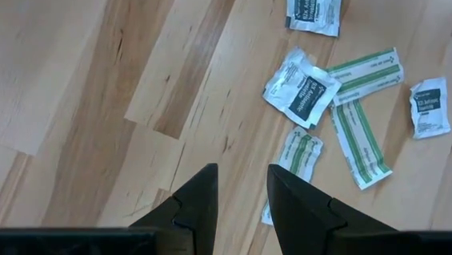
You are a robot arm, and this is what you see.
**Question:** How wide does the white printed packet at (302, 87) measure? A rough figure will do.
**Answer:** Approximately 0.05 meters.

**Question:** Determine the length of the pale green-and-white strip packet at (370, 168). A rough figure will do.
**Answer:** Approximately 0.08 meters.

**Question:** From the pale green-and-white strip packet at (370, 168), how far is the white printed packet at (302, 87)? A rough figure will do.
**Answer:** Approximately 0.10 meters.

